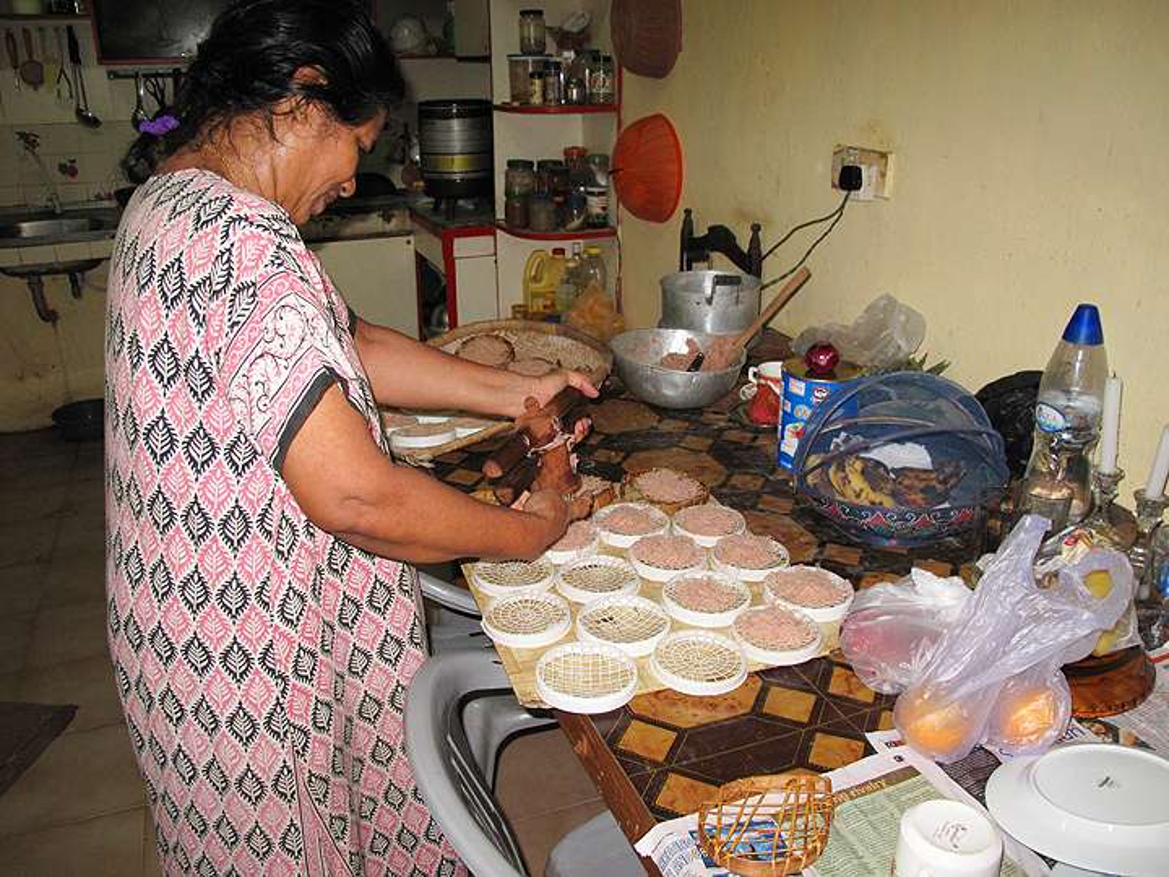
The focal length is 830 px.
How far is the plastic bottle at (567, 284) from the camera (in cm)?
370.3
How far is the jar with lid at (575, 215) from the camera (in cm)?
362.5
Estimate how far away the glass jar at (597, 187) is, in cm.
361.5
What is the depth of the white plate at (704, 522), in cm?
147.9
